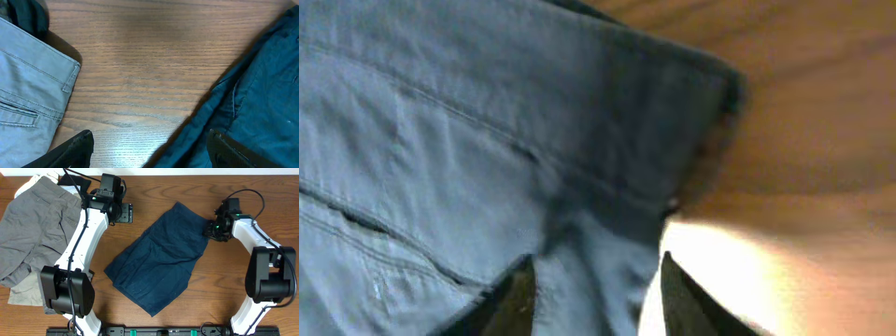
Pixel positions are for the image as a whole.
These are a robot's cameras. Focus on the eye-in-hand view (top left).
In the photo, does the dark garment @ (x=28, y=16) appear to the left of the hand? Yes.
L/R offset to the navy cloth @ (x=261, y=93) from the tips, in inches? 6.9 in right.
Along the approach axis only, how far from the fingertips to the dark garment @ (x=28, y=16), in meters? 0.165 m.
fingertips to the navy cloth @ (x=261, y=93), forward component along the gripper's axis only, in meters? 0.134 m.
